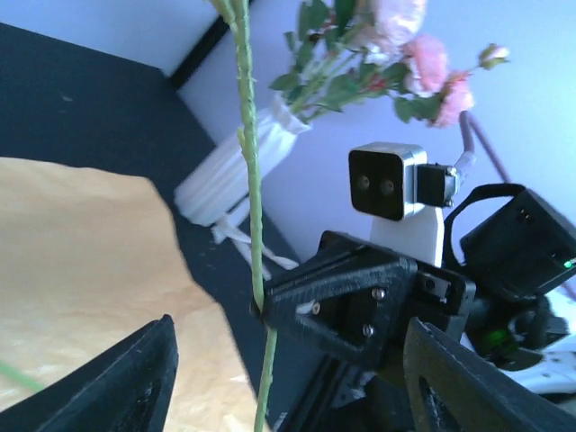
**Question:** Is pixel <18, 277> in excess of 46cm from the lens?
**Answer:** Nope

**Question:** Please report the distance between the lens and pixel <157, 189>. I need it in centimetres. Digits only.
**Answer:** 55.7

**Question:** How far away from the viewer does pixel <93, 351> sit in centimetres? Digits only.
**Answer:** 33.8

**Question:** Need the closer of pixel <421, 37> and pixel <525, 291> to the camera.
**Answer:** pixel <525, 291>

